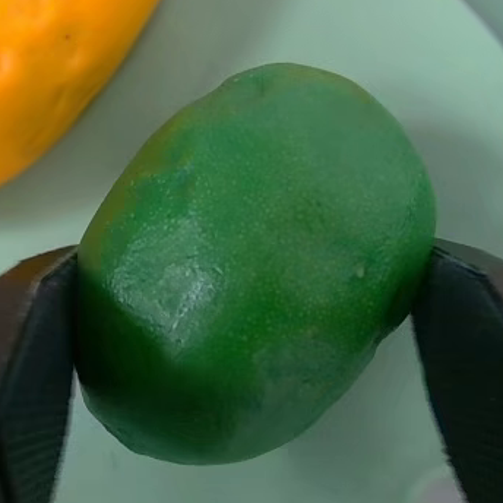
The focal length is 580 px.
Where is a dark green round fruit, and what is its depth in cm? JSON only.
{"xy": [255, 250], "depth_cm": 7.6}
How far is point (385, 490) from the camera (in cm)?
10.5
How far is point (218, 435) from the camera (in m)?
0.079
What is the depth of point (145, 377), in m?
0.078
